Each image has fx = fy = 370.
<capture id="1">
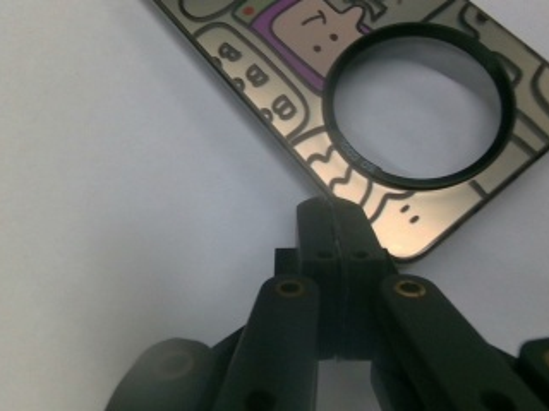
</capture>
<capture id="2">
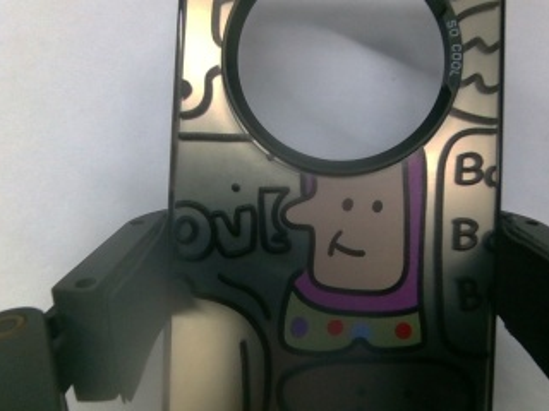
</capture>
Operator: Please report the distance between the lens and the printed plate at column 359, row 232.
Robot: 7.5 cm, roughly.
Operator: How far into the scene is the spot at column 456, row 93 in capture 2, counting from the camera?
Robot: 7.5 cm, roughly.
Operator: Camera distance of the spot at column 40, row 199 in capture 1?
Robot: 13.3 cm or so.
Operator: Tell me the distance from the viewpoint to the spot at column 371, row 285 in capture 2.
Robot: It's roughly 7.5 cm from the lens.
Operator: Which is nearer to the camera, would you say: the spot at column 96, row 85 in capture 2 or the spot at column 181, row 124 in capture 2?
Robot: The spot at column 181, row 124 in capture 2 is the nearer one.
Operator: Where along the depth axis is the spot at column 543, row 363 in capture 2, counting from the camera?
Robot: It's about 7.1 cm away.
